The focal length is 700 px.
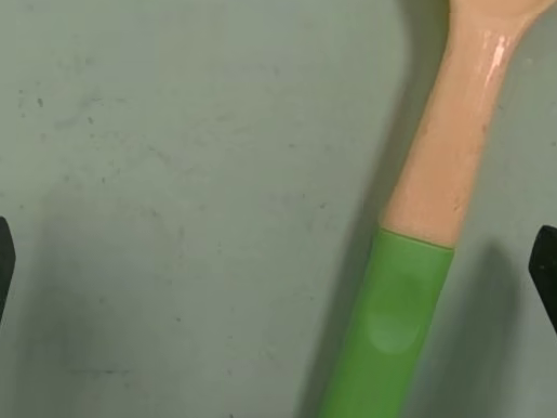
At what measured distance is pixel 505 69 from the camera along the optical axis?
13.0 cm

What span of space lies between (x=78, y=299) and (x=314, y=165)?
2.21 inches

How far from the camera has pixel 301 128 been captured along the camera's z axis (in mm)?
141

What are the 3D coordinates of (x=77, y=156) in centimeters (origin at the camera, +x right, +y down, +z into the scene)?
(-4.2, -1.1, 14.2)

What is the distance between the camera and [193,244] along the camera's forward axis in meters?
0.142

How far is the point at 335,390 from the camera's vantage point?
0.435ft

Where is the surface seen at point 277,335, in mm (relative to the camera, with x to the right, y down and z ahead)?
(0, 26, 142)

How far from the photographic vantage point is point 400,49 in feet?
0.459

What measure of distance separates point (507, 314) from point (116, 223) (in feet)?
0.266

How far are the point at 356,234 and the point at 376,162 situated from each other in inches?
0.57

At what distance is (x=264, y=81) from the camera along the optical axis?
14.1cm

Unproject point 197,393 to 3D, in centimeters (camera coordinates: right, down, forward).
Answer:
(-1.7, 3.9, 14.3)

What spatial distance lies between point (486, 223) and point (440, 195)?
0.018m

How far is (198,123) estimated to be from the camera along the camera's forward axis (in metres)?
0.141

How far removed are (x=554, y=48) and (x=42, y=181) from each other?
0.104m

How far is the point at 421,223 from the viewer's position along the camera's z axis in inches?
5.03

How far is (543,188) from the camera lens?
14.1 centimetres

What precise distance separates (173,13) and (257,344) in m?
0.069
